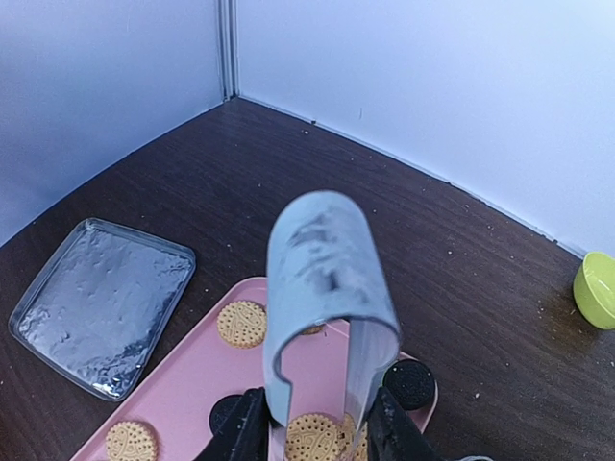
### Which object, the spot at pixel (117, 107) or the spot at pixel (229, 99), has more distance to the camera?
The spot at pixel (229, 99) is more distant.

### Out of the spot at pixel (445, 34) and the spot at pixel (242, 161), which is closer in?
Should be the spot at pixel (445, 34).

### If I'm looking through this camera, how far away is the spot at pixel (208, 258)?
Around 34.9 centimeters.

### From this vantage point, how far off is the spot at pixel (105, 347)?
Maybe 26.1 centimeters.

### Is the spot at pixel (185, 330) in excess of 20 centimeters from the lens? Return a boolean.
true

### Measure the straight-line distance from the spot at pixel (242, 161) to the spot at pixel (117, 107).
Just about 25.3 centimeters.

